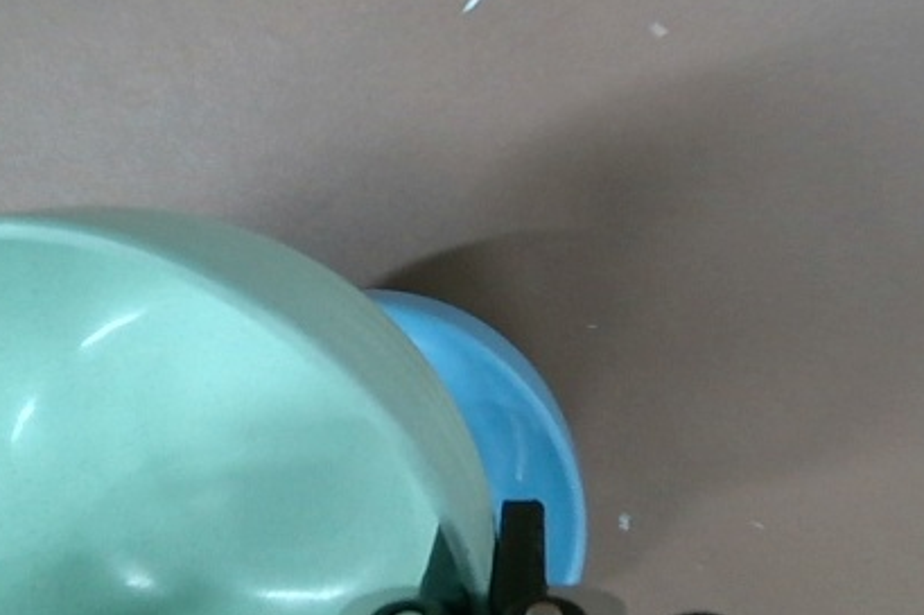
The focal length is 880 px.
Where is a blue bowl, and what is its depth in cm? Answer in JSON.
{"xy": [491, 408], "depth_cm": 27.6}
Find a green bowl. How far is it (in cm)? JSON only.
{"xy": [120, 475], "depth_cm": 17.5}
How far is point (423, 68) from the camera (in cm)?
28.1
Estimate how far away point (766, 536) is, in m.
0.298
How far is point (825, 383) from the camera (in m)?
0.282
